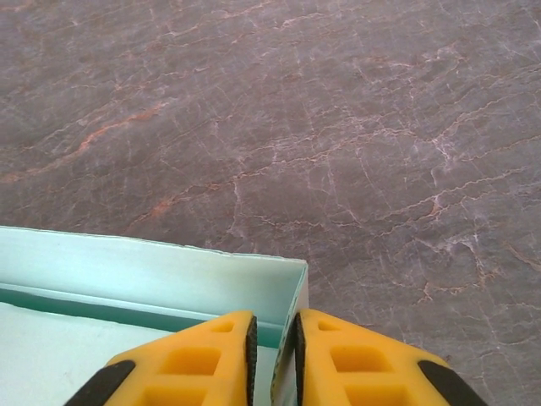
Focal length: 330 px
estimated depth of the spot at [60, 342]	18 cm.
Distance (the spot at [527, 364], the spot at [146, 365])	19 cm.
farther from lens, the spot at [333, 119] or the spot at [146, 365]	The spot at [333, 119].
